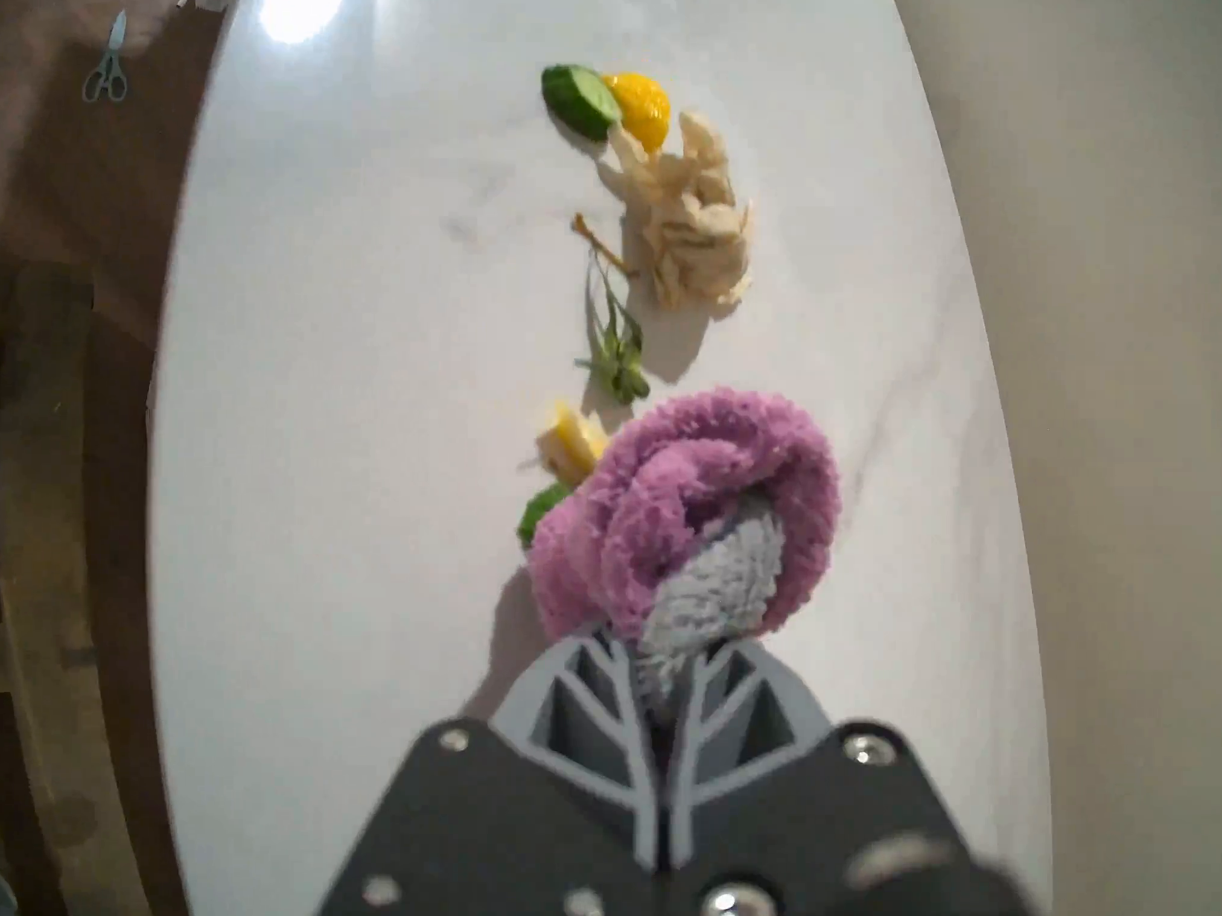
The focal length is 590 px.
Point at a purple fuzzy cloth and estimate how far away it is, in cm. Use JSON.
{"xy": [671, 477], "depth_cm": 10.0}
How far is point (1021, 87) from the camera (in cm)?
83.3
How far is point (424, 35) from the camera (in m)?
0.139
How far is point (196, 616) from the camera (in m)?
0.085
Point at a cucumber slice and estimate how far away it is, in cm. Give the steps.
Location: (580, 99)
Endpoints: (544, 70), (612, 124)
Apparent size = √((612 − 544)² + (124 − 70)²) = 87 px
Real size ≈ 2.7 cm
Depth = focal length × real size ÷ apparent size = 590 × 2.7 ÷ 87 = 18.3 cm
